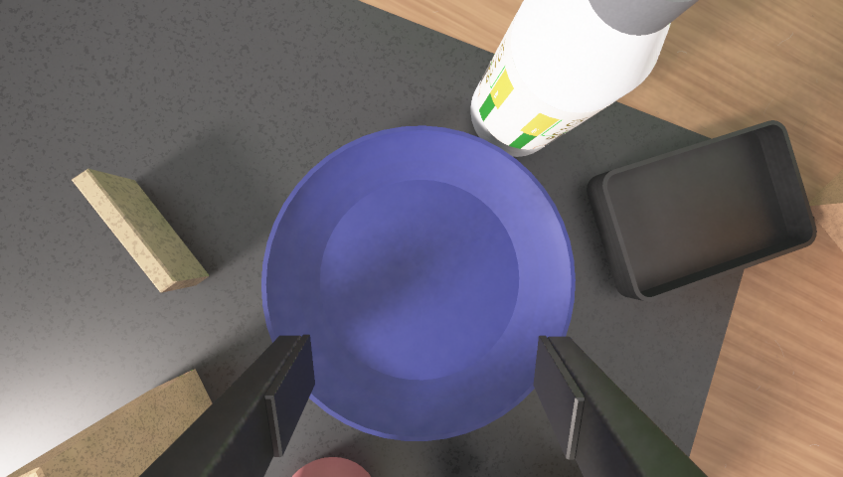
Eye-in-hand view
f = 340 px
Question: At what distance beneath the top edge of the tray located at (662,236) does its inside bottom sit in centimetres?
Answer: Around 1.2 centimeters

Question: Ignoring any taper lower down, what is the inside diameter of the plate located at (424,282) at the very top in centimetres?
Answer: Around 14.7 centimeters

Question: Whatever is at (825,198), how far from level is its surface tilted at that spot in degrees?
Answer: Around 90°

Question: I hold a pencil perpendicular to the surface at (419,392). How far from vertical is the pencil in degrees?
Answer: Around 28°

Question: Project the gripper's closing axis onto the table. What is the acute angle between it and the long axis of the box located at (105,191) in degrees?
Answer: Around 53°

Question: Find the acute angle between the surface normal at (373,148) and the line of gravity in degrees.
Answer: Around 37°

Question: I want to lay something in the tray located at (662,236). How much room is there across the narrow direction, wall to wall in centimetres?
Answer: Around 6.7 centimeters

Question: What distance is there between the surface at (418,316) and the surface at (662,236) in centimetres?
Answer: Around 14.4 centimeters

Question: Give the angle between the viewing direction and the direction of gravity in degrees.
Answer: Around 5°

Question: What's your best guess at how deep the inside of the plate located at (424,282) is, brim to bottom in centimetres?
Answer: Around 1.4 centimeters

